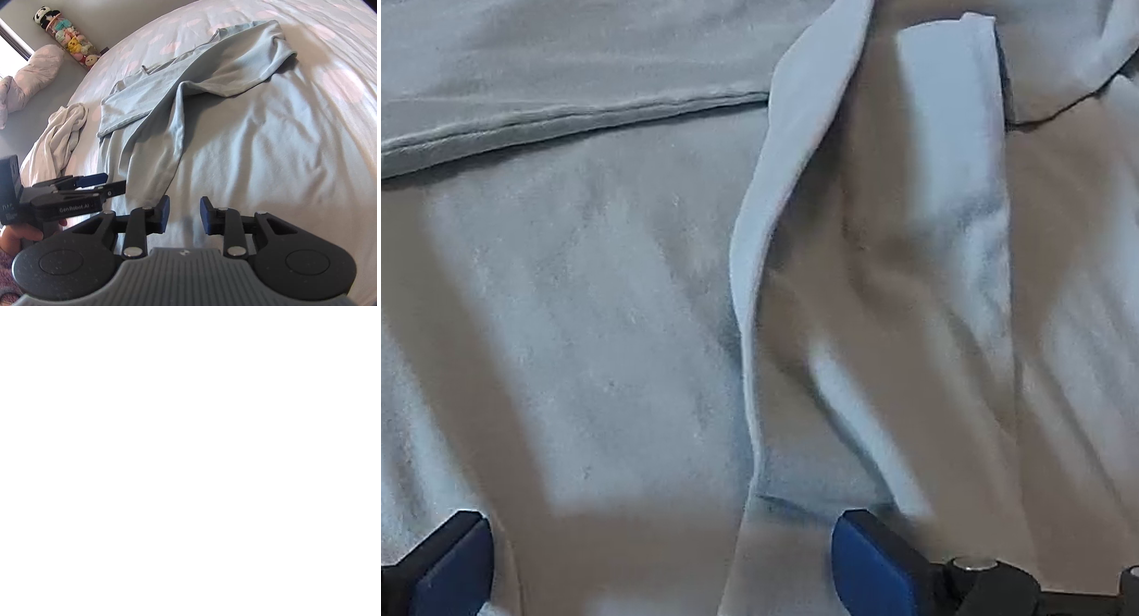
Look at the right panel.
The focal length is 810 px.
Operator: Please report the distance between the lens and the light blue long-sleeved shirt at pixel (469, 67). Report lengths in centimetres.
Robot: The depth is 23.3 centimetres.
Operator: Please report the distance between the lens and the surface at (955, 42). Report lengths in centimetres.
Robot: The depth is 22.7 centimetres.
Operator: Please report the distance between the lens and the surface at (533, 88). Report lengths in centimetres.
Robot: The depth is 23.7 centimetres.
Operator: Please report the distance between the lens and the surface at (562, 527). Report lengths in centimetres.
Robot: The depth is 16.1 centimetres.
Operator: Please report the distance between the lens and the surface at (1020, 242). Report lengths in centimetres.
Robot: The depth is 25.1 centimetres.
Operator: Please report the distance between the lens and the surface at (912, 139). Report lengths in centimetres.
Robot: The depth is 23.0 centimetres.
